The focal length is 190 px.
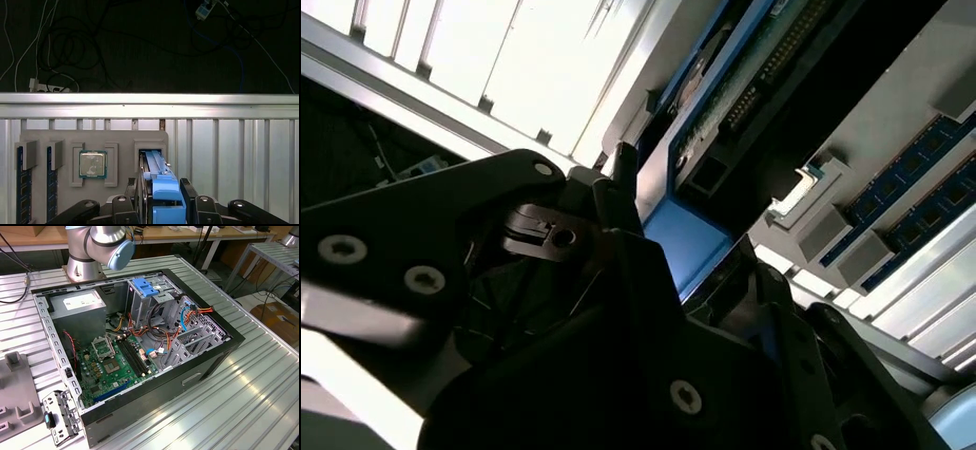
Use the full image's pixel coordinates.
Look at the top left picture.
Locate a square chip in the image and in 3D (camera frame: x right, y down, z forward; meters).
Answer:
(92,163), at (-0.075, 0.066, 0.244)

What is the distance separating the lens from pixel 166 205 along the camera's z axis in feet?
0.367

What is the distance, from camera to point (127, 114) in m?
0.268

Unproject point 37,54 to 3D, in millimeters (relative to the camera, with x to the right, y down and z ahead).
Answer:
(-665, -355, 1086)

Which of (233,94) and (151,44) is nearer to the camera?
(233,94)

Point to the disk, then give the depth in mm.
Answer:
(158,171), 148 mm

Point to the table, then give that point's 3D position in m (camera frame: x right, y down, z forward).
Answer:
[224, 153], at (0.111, 0.059, 0.275)

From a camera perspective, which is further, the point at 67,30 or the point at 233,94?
the point at 67,30

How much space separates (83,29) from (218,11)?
826 mm

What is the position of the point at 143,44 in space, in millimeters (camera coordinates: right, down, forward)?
(-36, -420, 1106)

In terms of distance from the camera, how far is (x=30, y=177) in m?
0.251

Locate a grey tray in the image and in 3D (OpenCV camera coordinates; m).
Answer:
[123,139], at (-0.036, 0.035, 0.258)

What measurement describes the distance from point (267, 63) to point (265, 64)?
0.044 ft

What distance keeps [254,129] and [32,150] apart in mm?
316

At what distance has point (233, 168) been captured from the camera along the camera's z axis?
0.276 meters

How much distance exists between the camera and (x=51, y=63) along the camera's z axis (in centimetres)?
108.8

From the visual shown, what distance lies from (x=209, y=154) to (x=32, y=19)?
4.236 ft

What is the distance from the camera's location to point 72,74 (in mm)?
1091

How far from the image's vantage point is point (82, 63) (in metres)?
1.093

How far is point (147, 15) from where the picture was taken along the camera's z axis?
3.625 ft
